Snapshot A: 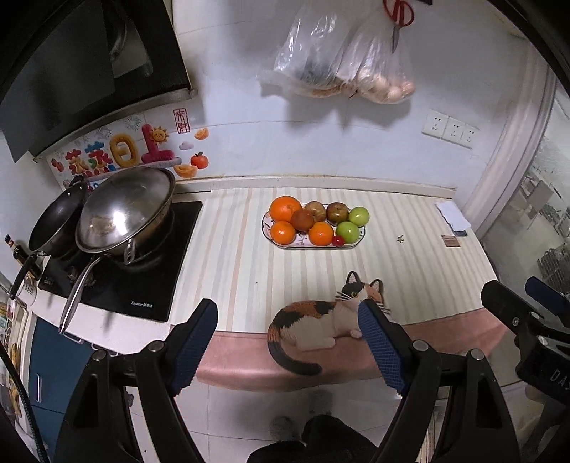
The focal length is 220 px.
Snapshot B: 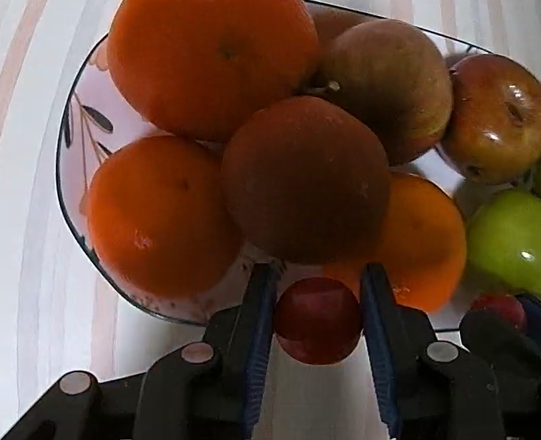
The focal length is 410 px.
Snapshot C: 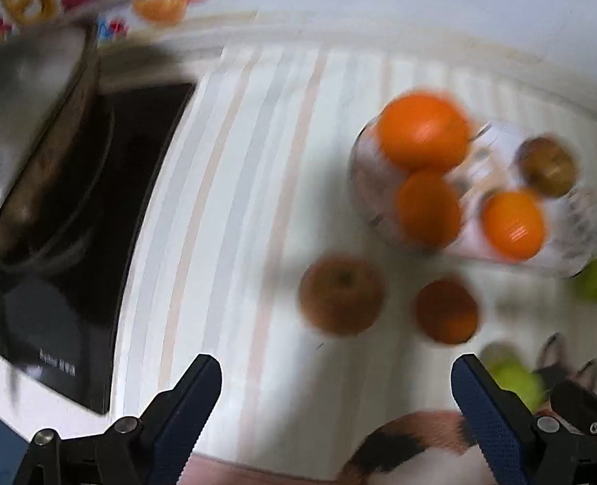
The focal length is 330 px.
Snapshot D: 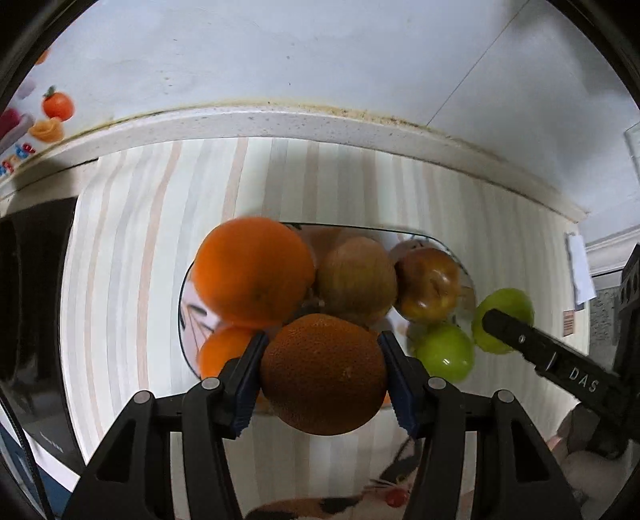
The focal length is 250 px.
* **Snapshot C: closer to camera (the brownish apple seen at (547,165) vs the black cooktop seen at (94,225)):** brownish apple
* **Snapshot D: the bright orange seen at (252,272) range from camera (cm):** 13.4
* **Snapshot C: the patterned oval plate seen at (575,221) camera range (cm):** 25.0
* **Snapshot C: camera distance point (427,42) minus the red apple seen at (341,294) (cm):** 10.7
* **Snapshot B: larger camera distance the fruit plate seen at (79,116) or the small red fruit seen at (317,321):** fruit plate
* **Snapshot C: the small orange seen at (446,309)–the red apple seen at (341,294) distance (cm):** 7.7
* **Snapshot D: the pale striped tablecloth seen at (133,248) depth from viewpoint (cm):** 19.5
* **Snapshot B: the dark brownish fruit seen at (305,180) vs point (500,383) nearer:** point (500,383)
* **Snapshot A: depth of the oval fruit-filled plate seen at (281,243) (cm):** 52.3
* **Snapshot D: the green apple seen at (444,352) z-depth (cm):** 16.9
